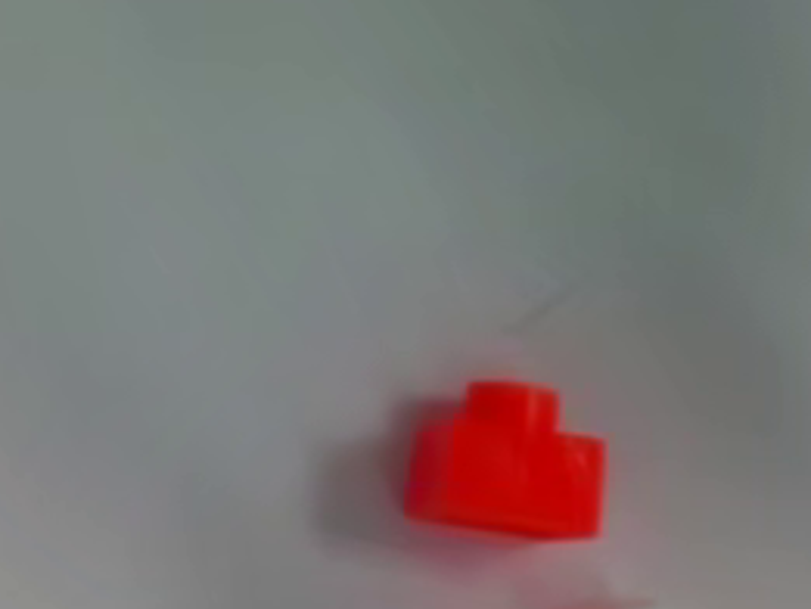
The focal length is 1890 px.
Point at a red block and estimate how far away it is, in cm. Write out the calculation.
Position in the image: (508, 467)
Opposite edges: (408, 447), (605, 472)
Span in pixels = √((605 − 408)² + (472 − 447)²) = 199 px
Physical span ≈ 2.0 cm
Depth = focal length × physical span / span in pixels = 1890 × 2.0 / 199 = 19.0 cm
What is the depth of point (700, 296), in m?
0.199
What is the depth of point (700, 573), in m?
0.193
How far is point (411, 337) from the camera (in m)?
0.193
